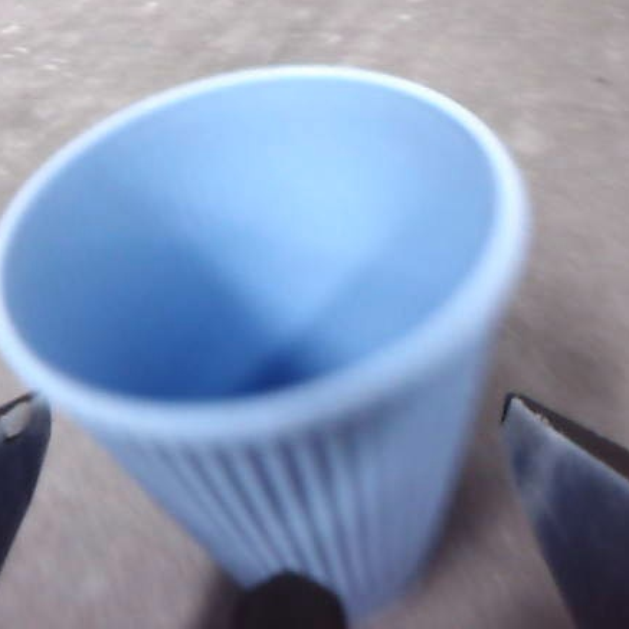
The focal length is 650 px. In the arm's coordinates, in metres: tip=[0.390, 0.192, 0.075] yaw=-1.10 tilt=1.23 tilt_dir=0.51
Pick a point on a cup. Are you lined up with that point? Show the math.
Cup: pixel (282, 372)
Where the gripper would land if lowered straight down: (302, 538)
Gap right in the picture ~ -0.001 m
Gap up in the picture ~ 0.021 m
Picture right, in the arm's axes = (cos(yaw), sin(yaw)) = (cos(-1.10), sin(-1.10)) = (0.454, -0.891)
Picture up, in the arm's axes = (-sin(yaw), cos(yaw)) = (0.891, 0.454)
Move = gap right * picture right + gap up * picture up = -0.001 * (0.454, -0.891) + 0.021 * (0.891, 0.454) = (0.018, 0.010) m
Target = tip + move = (0.390, 0.192) + (0.018, 0.010) = (0.408, 0.202) m
Distance to move = sqrt(0.018**2 + 0.010**2) = 0.021 m
Lined up (within 0.02 m)? 0.021 >= 0.02, so no
